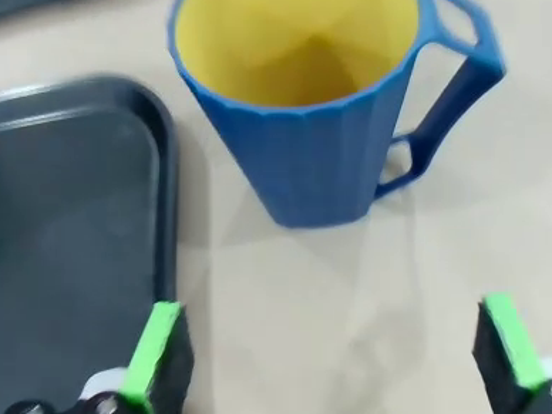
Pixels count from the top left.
range delta the point at [216, 195] minus the point at [431, 345] (mm) = 42
range delta the point at [447, 22] minus the point at [390, 316] (mm) = 56
camera range to the point at [446, 266] (mm) = 227
the point at [417, 197] z distance from camera (mm) = 242
viewer distance to the point at [474, 312] (mm) = 217
distance from the point at [431, 345] to the point at [446, 266] (mm) = 37
